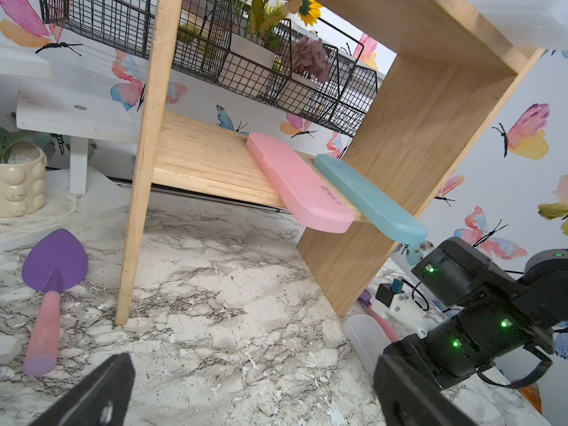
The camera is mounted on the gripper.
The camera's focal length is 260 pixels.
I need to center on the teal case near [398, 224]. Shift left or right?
right

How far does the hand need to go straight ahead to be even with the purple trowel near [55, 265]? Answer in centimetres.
22.8 cm

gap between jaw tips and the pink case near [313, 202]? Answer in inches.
7.3 in

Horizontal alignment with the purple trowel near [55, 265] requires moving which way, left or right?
left

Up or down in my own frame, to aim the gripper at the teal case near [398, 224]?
down

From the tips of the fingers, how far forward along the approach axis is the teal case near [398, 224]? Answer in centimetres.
20.9 cm

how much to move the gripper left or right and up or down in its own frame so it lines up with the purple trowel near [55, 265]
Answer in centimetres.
27.0 cm left / 12.2 cm down

